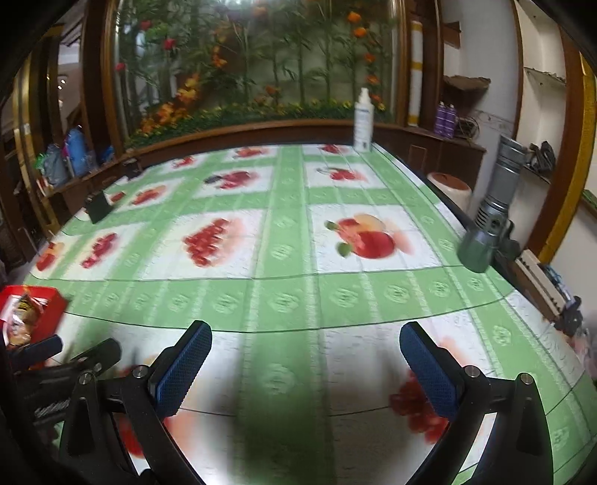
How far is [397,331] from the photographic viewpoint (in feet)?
0.54

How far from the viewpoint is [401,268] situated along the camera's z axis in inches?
8.55

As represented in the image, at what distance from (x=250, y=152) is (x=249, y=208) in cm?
32.3

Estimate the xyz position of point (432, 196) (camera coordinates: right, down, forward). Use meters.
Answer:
(0.213, -0.100, 0.330)

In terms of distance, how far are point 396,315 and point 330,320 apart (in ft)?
0.18

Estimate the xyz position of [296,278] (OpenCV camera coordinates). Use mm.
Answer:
(-7, 20, 210)

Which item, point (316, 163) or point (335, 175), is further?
point (316, 163)

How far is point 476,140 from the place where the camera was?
3.501 feet

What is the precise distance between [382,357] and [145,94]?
1647 mm

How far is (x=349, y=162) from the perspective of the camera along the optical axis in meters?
0.46

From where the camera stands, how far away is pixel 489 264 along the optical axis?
0.656 feet

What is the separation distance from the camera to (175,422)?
107 mm

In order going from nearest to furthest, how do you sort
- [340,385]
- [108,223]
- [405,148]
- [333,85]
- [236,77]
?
1. [340,385]
2. [108,223]
3. [236,77]
4. [333,85]
5. [405,148]

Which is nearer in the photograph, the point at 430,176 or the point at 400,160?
the point at 400,160

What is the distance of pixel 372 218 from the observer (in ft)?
0.95

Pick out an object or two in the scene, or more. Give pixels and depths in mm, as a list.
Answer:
- grey flashlight [489, 220]: 176 mm
- white spray bottle [363, 123]: 482 mm

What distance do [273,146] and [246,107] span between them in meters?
0.77

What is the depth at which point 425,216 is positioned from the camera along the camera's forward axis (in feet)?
0.97
